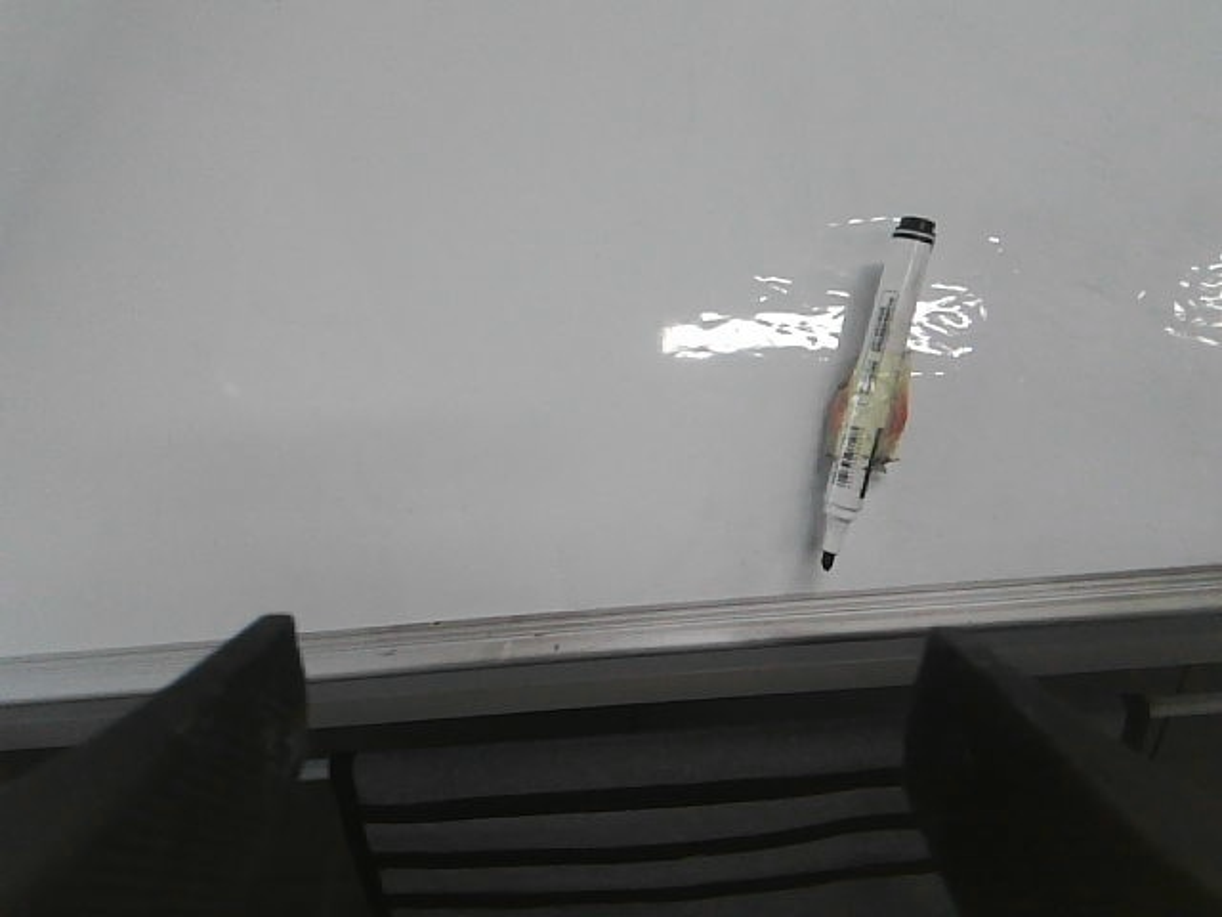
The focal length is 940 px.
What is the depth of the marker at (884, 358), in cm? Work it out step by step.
True size ≈ 13.5 cm
Edge pixels: (822, 567), (926, 221)
Apparent size = √((926 − 822)² + (567 − 221)²) = 361 px
Distance = focal length × true size / apparent size = 940 × 13.5 / 361 = 35.2 cm
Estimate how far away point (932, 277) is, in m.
0.378
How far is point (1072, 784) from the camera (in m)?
0.082
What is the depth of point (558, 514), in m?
0.377
